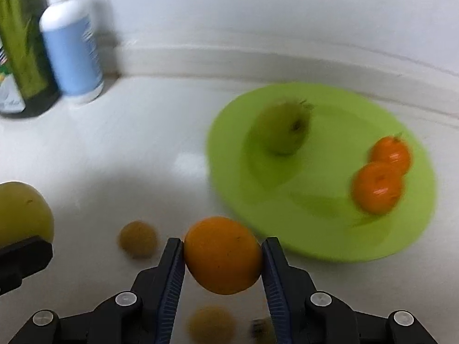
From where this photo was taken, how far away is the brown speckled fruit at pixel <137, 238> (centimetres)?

18.5 cm

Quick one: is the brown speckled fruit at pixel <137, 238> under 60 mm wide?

Yep

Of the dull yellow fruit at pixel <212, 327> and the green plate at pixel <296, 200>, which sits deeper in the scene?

The green plate

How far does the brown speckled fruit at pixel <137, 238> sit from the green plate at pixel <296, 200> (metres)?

0.127 m

